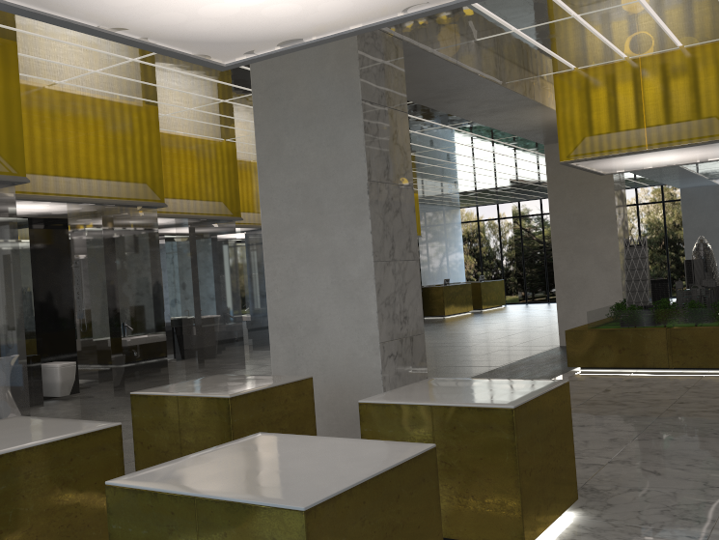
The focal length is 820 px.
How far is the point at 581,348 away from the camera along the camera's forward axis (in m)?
17.5

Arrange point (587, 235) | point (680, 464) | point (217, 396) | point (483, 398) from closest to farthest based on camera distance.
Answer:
point (483, 398) < point (217, 396) < point (680, 464) < point (587, 235)

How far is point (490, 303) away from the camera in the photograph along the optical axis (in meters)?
46.0

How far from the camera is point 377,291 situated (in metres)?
10.4

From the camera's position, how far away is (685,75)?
1625 cm

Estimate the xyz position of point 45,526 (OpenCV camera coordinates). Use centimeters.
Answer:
(-223, 184, 557)

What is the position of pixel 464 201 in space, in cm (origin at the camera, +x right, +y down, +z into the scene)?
(552, -372, 4678)

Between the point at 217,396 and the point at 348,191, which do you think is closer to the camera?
the point at 217,396

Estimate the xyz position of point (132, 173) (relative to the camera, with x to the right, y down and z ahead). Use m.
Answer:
(-4.34, -1.87, 15.42)

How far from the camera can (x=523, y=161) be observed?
31186 millimetres

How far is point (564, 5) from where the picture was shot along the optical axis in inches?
508

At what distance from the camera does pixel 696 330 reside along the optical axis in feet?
54.5

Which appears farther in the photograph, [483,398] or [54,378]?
[54,378]

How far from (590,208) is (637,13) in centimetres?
973

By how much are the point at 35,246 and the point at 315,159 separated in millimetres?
8850

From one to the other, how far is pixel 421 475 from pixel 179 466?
1402mm

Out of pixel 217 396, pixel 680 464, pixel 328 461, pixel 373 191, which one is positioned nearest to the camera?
pixel 328 461

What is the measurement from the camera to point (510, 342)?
2512 centimetres

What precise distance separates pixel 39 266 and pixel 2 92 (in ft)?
22.0

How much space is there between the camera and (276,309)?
11.0 metres

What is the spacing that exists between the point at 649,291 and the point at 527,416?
44.0 ft

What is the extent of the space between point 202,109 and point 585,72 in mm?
7516

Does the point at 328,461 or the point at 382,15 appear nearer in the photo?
the point at 328,461
